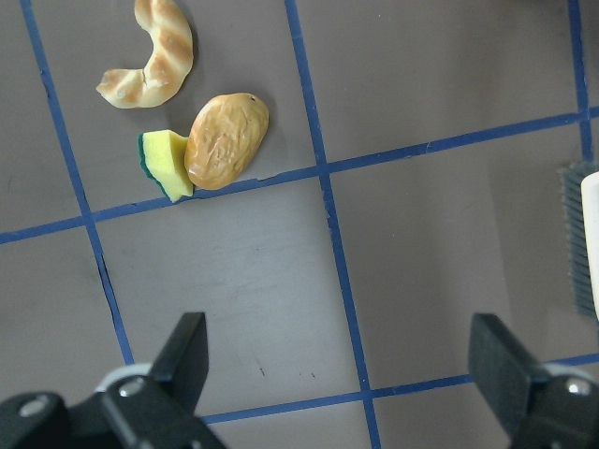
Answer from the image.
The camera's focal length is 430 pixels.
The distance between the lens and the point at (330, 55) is 15.7 inches.
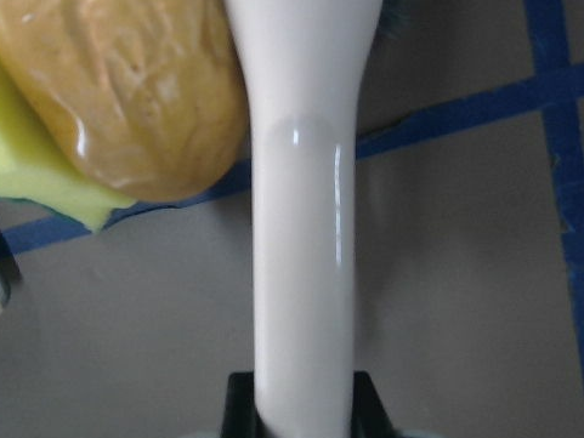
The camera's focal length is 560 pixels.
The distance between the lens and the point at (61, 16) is 4.7 inches.
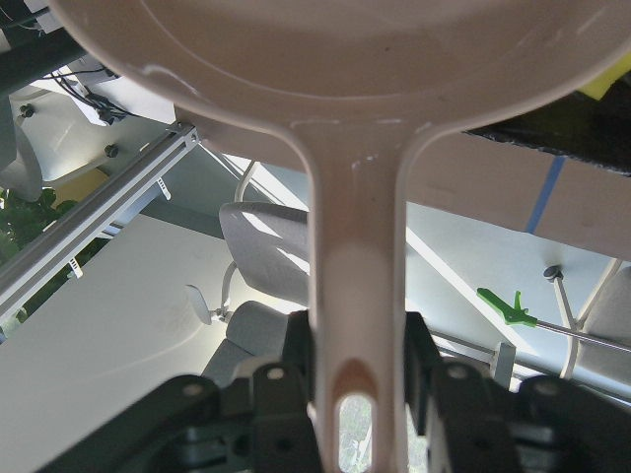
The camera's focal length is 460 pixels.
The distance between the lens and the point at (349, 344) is 5.3 inches.
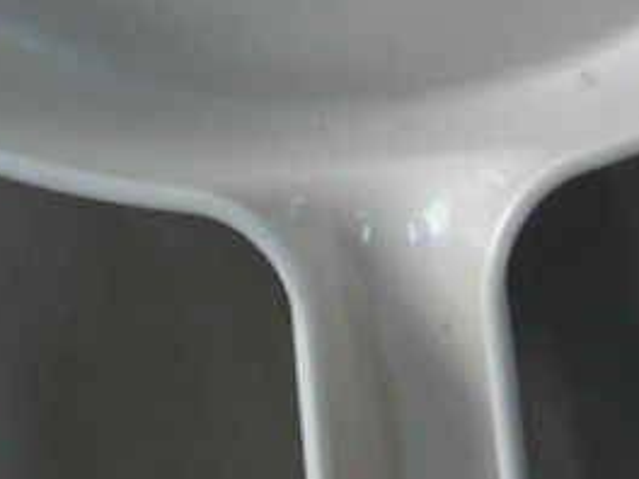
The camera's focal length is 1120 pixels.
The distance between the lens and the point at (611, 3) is 8.5 inches.
